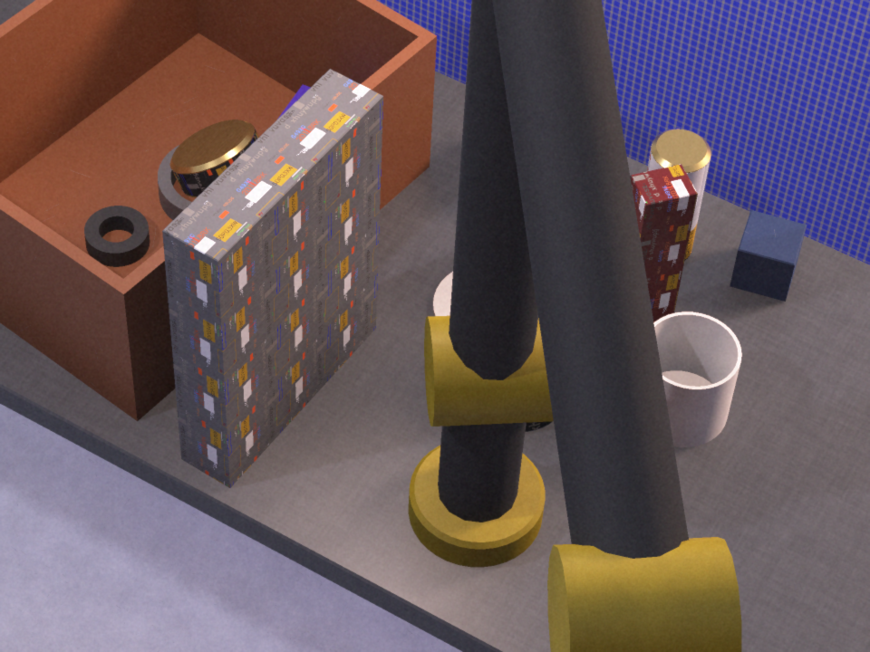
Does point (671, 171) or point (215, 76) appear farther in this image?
point (215, 76)

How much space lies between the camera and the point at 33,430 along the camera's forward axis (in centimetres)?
299.1

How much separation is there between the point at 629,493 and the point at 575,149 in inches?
8.02

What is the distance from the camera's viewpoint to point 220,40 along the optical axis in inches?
85.41

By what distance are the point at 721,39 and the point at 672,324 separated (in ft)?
2.124

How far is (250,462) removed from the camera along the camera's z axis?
185.4 centimetres

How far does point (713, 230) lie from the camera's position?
2.051m

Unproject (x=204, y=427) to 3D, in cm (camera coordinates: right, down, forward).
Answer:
(-19.0, 8.4, 179.8)

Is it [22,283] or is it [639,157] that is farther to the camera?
[639,157]

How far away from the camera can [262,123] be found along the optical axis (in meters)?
2.111

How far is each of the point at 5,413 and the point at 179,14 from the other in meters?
1.021

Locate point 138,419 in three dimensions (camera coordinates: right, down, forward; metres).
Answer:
(-0.255, 0.081, 1.883)

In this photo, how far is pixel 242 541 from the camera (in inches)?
113.83

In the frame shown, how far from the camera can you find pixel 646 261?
187.0 centimetres

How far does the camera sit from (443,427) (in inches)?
68.37

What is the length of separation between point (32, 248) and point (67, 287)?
0.043 metres
